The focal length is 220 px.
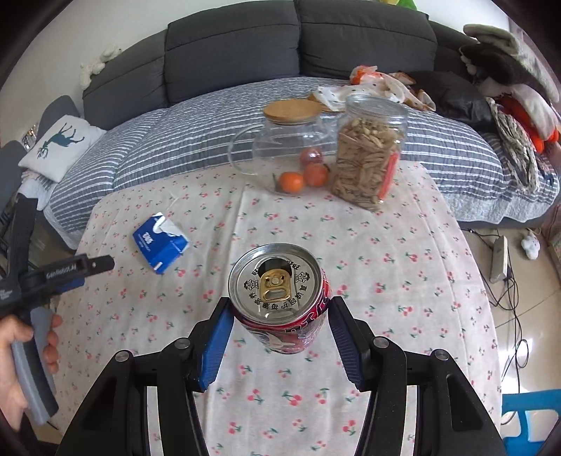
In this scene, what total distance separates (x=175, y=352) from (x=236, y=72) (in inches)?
35.92

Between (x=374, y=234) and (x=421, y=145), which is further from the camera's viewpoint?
(x=421, y=145)

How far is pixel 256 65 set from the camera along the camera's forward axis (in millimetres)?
608

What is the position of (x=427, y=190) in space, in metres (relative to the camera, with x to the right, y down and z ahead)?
(0.267, -0.104, 0.322)

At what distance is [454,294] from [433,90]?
621 millimetres

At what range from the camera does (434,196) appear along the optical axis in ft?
1.031

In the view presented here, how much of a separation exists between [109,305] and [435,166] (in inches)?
27.19

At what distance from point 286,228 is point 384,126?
187 millimetres

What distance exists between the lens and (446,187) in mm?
418

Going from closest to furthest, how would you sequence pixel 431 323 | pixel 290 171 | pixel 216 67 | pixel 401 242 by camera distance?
pixel 431 323 < pixel 401 242 < pixel 290 171 < pixel 216 67

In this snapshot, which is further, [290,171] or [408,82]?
[408,82]

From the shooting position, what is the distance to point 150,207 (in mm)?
363

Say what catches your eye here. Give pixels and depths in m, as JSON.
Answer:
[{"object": "striped blanket", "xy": [245, 115], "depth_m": 0.410}, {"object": "red drink can", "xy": [280, 298], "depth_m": 0.100}, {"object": "cherry-print tablecloth", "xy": [403, 280], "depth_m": 0.231}]

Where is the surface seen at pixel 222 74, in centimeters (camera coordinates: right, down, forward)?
(-23.2, -67.3, 62.1)

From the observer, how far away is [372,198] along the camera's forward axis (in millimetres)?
285

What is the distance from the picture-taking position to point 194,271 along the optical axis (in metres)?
0.272

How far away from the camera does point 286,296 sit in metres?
0.100

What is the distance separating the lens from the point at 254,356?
0.656ft
